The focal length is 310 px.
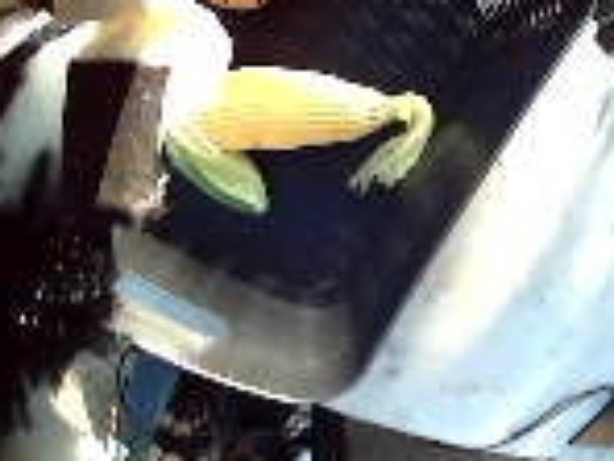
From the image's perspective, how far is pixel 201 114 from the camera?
23.4cm

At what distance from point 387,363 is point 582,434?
525 mm

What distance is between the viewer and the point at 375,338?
0.19 m

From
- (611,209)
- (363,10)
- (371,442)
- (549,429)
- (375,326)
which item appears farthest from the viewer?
(371,442)

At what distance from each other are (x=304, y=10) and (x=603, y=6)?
3.318ft

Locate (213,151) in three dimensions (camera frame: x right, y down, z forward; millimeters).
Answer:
(-76, -59, 257)

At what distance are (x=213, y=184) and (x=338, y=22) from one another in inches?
6.74

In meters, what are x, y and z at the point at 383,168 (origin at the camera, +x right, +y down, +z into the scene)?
(0.065, -0.056, 0.276)

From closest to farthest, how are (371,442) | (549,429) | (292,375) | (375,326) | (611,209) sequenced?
(375,326)
(292,375)
(611,209)
(549,429)
(371,442)

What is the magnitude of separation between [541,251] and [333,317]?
0.843ft

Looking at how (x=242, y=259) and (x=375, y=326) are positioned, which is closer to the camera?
(x=375, y=326)

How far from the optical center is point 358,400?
16.01 inches

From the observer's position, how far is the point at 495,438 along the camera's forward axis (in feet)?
1.39

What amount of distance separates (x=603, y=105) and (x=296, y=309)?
41.5cm

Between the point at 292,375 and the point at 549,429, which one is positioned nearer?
the point at 292,375

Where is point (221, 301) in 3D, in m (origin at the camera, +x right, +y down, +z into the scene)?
(-0.074, 0.057, 0.276)

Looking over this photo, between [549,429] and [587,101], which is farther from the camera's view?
[549,429]

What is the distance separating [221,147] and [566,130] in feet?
1.14

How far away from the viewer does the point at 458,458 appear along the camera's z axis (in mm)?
1150

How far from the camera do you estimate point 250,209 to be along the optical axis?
294 mm

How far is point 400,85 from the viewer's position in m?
0.26

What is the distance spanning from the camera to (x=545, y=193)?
0.28 m

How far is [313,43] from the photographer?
264 millimetres
